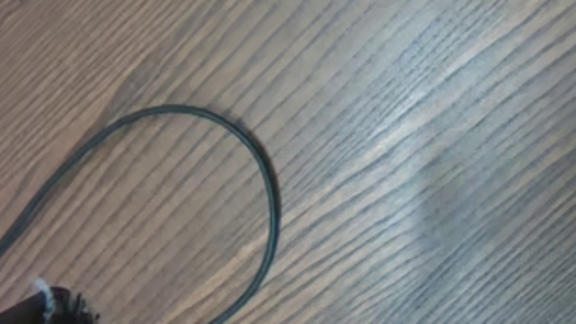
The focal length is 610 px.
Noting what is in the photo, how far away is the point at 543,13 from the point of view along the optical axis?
0.924ft

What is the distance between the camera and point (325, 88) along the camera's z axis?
12.75 inches

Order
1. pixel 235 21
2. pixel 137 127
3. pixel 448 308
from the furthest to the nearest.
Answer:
1. pixel 137 127
2. pixel 235 21
3. pixel 448 308

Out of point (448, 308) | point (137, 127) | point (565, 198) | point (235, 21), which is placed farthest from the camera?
point (137, 127)

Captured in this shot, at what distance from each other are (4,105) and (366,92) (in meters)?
0.223

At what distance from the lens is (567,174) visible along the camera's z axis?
282 millimetres

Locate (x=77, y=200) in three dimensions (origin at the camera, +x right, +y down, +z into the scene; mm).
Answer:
(-119, 21, 379)

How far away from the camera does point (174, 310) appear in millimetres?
361

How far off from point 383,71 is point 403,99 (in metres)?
0.018

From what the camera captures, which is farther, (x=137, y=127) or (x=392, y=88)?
(x=137, y=127)

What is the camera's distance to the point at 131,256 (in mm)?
369

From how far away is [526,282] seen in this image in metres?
0.292

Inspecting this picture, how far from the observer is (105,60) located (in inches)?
14.55

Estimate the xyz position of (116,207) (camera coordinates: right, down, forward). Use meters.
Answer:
(-0.095, 0.025, 0.371)

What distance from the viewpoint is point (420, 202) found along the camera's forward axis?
30.9 centimetres

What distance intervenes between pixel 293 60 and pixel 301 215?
8.3cm

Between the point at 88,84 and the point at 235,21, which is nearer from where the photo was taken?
the point at 235,21

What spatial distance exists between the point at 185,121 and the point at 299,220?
0.281 feet

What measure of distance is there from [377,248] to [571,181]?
10.5cm

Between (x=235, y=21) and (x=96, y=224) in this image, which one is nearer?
(x=235, y=21)

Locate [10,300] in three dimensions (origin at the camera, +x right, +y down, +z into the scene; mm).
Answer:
(-160, 80, 398)

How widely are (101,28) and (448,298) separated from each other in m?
0.248

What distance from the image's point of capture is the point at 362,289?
322mm
